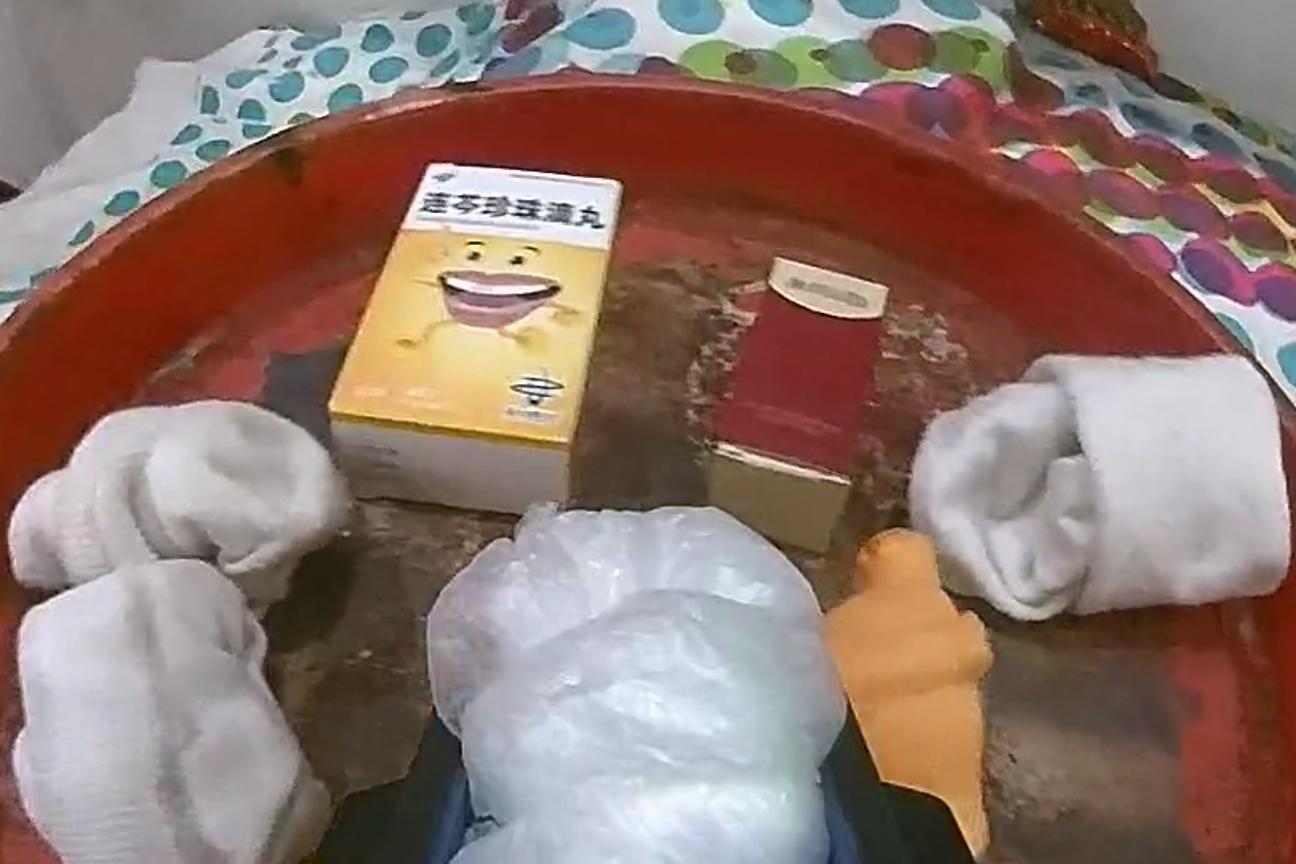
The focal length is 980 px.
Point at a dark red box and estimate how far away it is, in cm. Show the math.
Location: (798, 397)
Edge pixels: (725, 391), (862, 421)
Size in pixels = sqrt((862 - 725)^2 + (421 - 391)^2) = 140 px
Real size: about 2.9 cm
Depth = focal length * real size / size in pixels = 980 * 2.9 / 140 = 20.3 cm
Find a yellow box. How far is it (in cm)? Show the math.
Location: (478, 334)
Edge pixels: (364, 313), (589, 355)
Size in pixels = sqrt((589 - 364)^2 + (355 - 313)^2) = 229 px
Real size: about 5.1 cm
Depth = focal length * real size / size in pixels = 980 * 5.1 / 229 = 21.8 cm
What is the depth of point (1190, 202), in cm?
31.8
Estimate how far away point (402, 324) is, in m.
0.21
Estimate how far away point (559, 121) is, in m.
0.26
